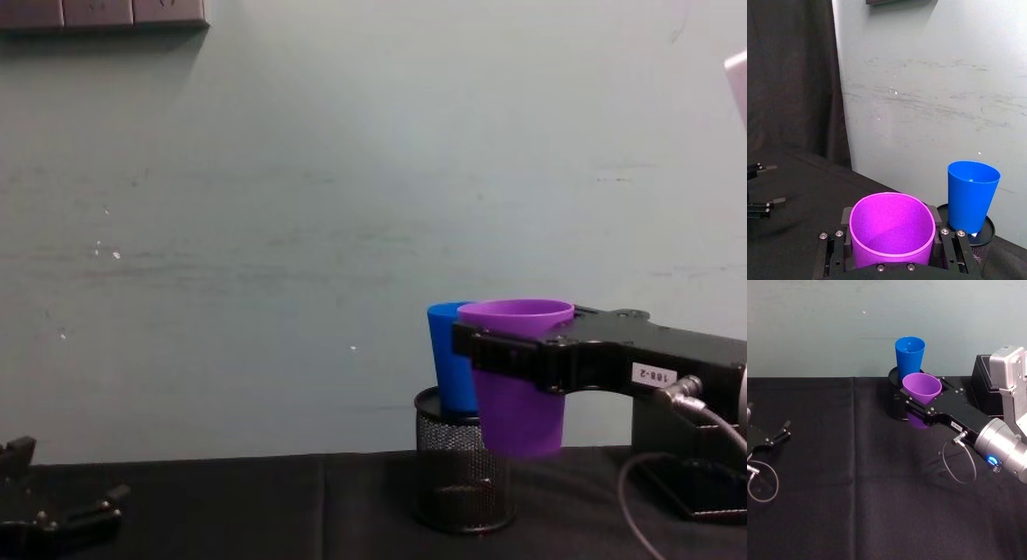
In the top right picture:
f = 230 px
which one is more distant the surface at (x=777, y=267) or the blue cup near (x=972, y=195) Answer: surface at (x=777, y=267)
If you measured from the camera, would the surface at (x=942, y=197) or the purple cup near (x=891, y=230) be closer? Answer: purple cup near (x=891, y=230)
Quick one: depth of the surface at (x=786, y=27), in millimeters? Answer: 767
